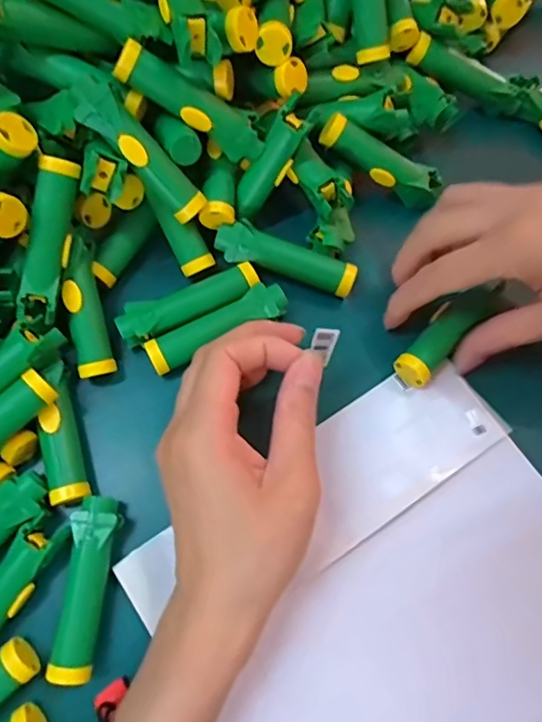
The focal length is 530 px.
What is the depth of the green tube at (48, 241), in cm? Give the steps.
Edge pixels: (61, 158), (33, 329)
Actual size: about 8.7 cm
Size in pixels = sqrt((61 - 33)^2 + (329 - 158)^2) = 173 px
Depth = focal length * actual size / size in pixels = 530 * 8.7 / 173 = 26.7 cm
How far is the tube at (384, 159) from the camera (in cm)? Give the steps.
Edge pixels: (321, 128), (437, 197)
Actual size: about 8.1 cm
Size in pixels = sqrt((437 - 321)^2 + (197 - 128)^2) = 135 px
Depth = focal length * actual size / size in pixels = 530 * 8.1 / 135 = 31.8 cm
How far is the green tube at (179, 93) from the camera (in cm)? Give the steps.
Edge pixels: (121, 53), (259, 154)
Actual size: about 8.8 cm
Size in pixels = sqrt((259 - 121)^2 + (154 - 53)^2) = 171 px
Depth = focal length * actual size / size in pixels = 530 * 8.8 / 171 = 27.3 cm
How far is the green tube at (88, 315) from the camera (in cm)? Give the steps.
Edge pixels: (72, 237), (105, 375)
Actual size: about 7.6 cm
Size in pixels = sqrt((105 - 72)^2 + (375 - 237)^2) = 142 px
Depth = focal length * actual size / size in pixels = 530 * 7.6 / 142 = 28.4 cm
